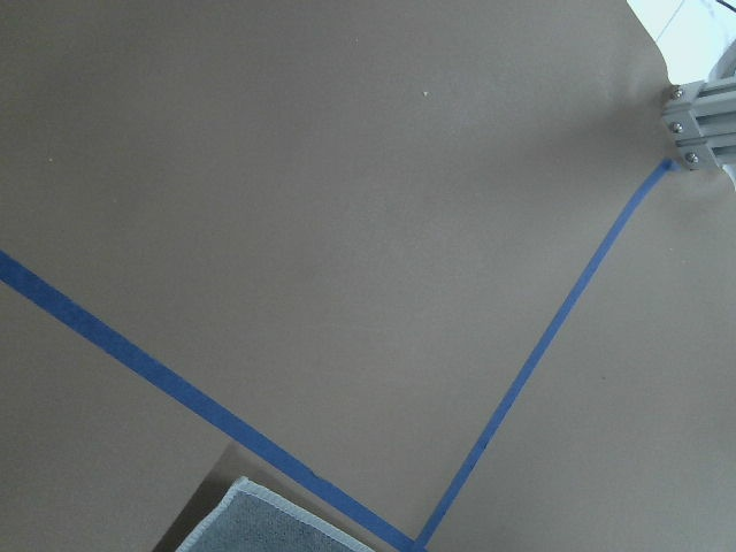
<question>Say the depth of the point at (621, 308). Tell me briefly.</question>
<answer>Close to 425 mm.</answer>
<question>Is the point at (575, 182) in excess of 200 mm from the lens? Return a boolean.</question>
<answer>True</answer>
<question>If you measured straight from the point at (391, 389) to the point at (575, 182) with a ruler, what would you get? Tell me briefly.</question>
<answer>Somewhere around 204 mm.</answer>
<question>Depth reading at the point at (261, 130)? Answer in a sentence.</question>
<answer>Its depth is about 281 mm.</answer>
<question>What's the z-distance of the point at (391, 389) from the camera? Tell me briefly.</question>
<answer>Close to 331 mm.</answer>
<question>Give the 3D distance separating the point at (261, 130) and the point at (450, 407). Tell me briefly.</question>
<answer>Looks like 211 mm.</answer>
